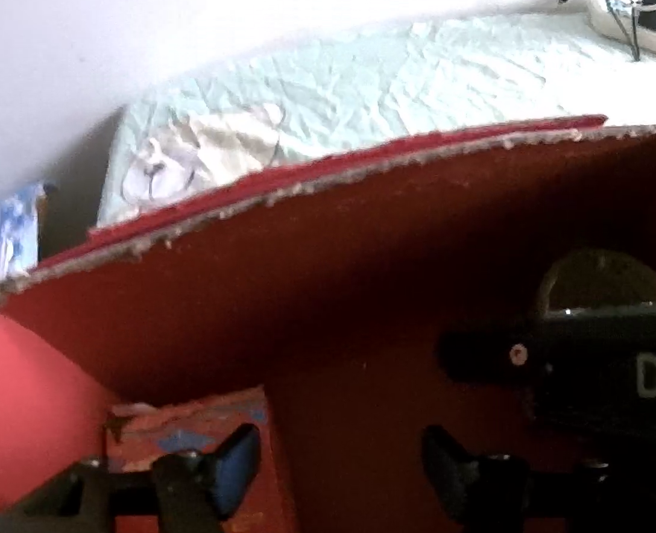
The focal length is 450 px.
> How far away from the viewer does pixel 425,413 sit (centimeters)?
Close to 21.4 centimeters.
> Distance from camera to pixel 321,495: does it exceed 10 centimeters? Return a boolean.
True
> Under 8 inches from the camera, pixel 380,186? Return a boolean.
True
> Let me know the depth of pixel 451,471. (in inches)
Roughly 3.7 inches from the viewpoint.
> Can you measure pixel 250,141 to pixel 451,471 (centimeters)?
About 33.9 centimeters apart.
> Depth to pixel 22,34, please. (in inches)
Around 14.8 inches.
